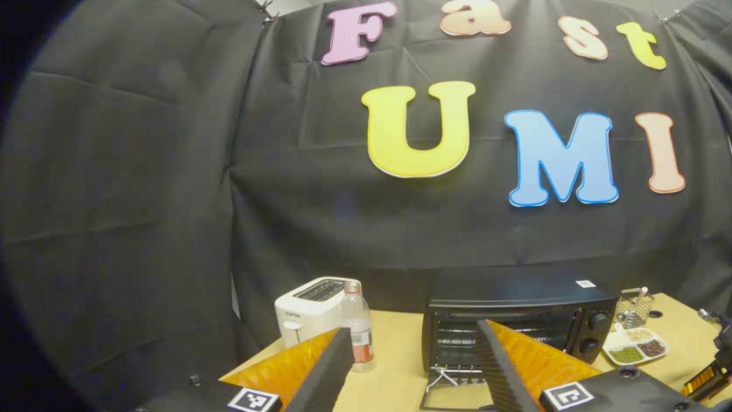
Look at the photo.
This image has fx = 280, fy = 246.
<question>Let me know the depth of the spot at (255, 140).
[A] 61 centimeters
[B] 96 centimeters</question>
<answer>[B] 96 centimeters</answer>
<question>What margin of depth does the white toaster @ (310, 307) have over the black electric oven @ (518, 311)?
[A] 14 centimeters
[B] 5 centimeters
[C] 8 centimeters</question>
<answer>[A] 14 centimeters</answer>
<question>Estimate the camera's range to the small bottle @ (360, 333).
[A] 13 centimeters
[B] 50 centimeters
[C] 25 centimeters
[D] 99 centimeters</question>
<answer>[B] 50 centimeters</answer>
